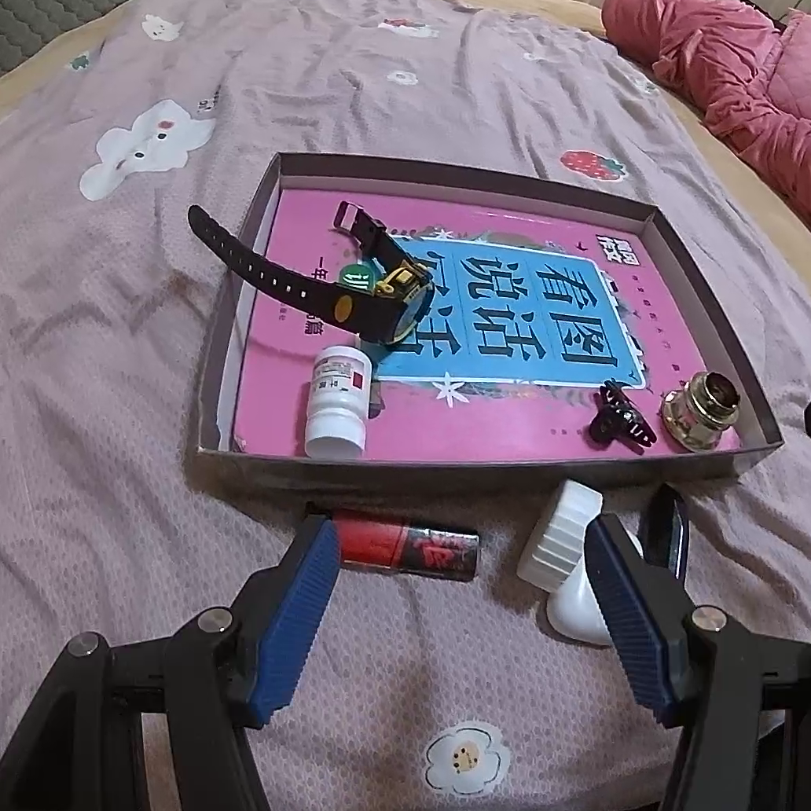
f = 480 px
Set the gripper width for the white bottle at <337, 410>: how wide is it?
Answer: 2.5 cm
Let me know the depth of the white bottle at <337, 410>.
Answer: 19.3 cm from the camera.
